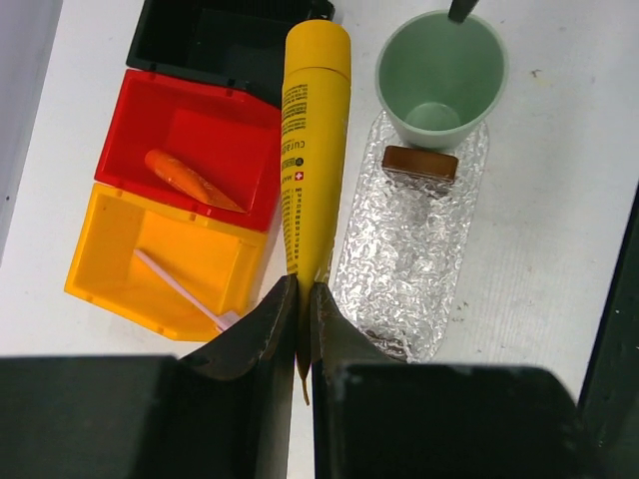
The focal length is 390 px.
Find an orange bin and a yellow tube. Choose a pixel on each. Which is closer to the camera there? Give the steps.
Orange bin: at (214, 256), depth: about 44.6 cm
Yellow tube: at (316, 92), depth: about 15.3 cm
Comparison: 15.3 < 44.6
Closer: yellow tube
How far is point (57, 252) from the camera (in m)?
0.505
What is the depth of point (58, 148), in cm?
51.1
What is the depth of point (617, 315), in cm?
34.7
